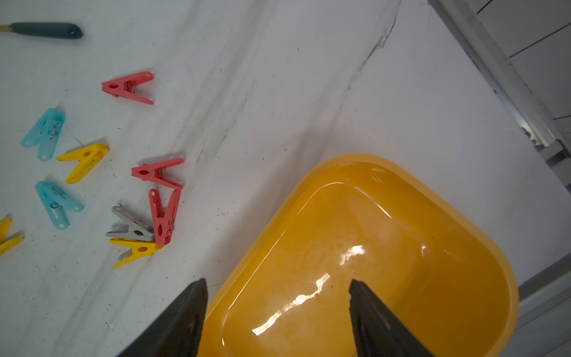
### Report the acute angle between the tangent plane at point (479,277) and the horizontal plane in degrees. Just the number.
77

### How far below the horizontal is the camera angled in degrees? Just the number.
86

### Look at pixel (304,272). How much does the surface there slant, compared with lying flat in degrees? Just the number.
0

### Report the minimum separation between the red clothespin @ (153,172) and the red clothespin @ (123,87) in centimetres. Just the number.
6

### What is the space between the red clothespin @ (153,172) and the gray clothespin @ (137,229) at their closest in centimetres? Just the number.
4

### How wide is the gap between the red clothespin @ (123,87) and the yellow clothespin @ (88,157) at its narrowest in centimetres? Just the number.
5

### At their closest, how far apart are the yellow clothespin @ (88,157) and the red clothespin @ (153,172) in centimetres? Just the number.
4

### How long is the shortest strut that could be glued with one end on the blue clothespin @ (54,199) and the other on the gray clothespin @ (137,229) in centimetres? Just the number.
4

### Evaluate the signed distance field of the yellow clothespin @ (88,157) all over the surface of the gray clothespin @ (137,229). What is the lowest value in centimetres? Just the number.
5

